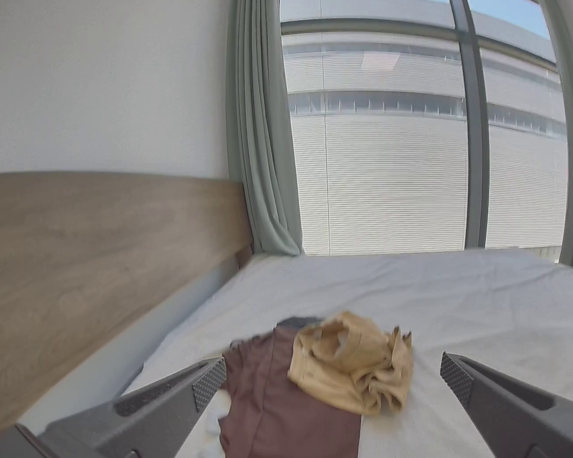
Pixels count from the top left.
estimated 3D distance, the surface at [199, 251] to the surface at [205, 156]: 489 mm.
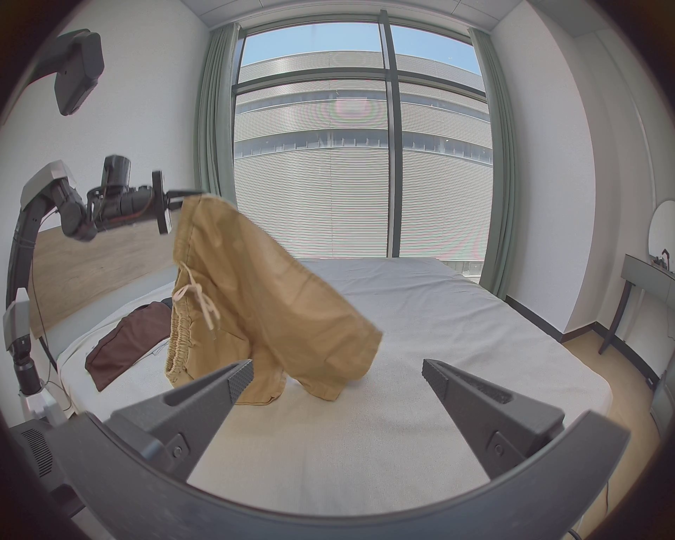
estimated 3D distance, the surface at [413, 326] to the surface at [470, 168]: 1531 mm.
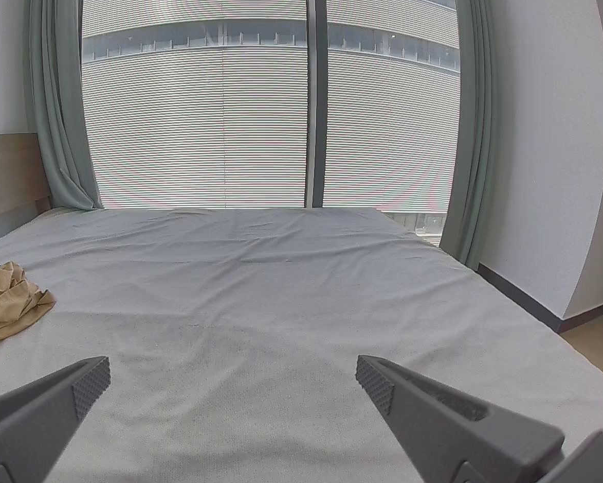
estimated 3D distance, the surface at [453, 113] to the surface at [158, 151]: 1809 mm.
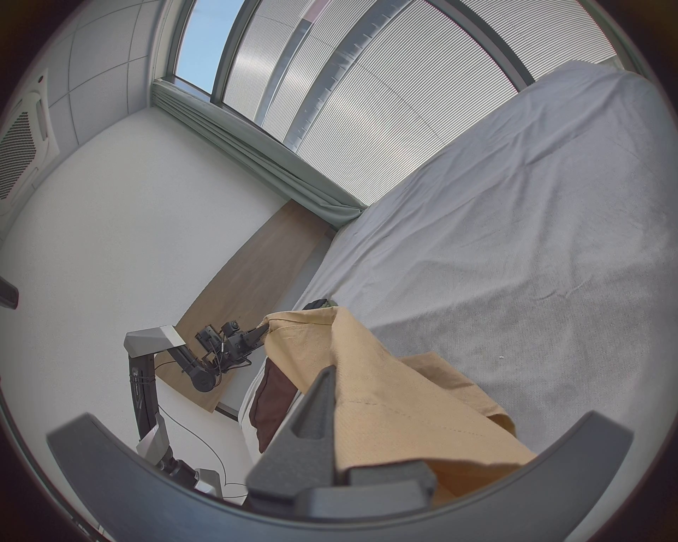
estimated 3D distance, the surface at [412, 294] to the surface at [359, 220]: 908 mm.
